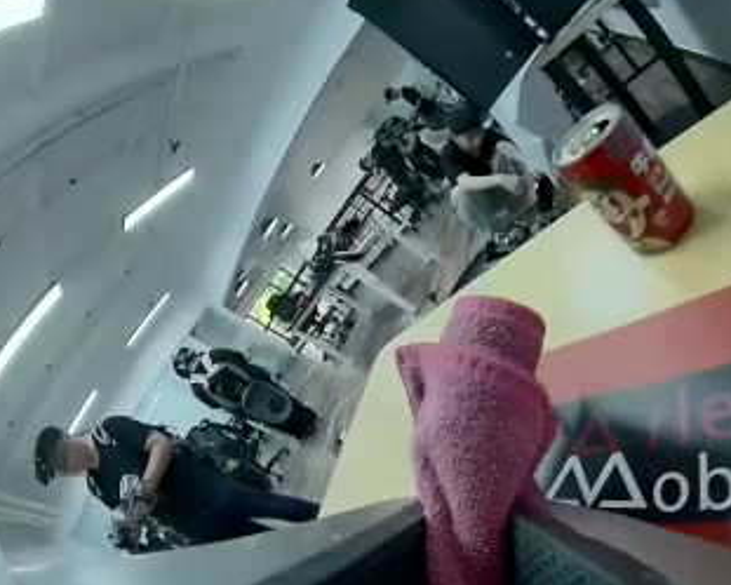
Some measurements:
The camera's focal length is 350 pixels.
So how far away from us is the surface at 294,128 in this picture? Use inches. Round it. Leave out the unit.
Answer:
187
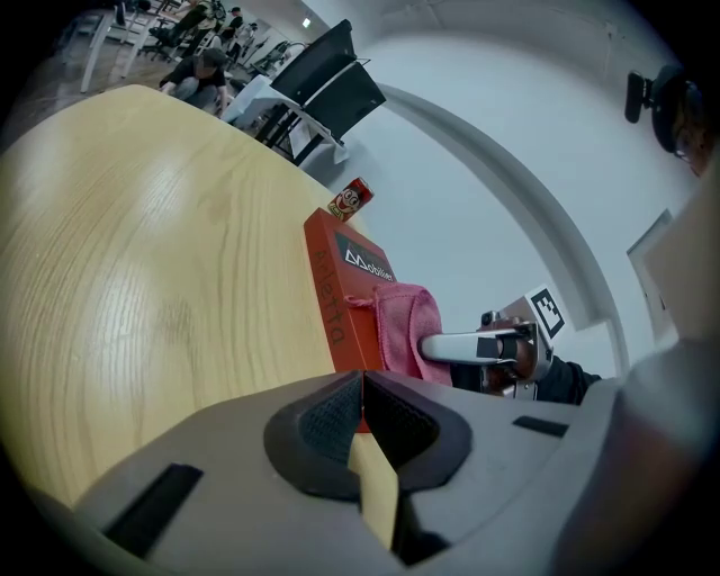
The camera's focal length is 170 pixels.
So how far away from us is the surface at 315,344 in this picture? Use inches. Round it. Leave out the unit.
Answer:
6
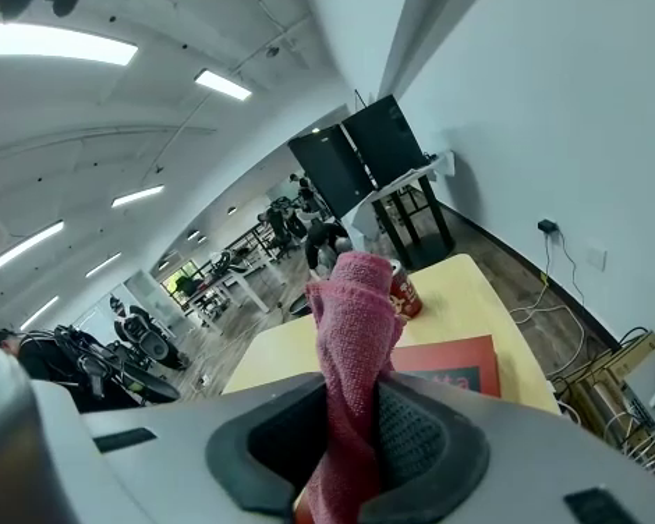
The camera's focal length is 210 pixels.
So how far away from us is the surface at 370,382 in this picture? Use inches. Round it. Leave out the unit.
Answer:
3
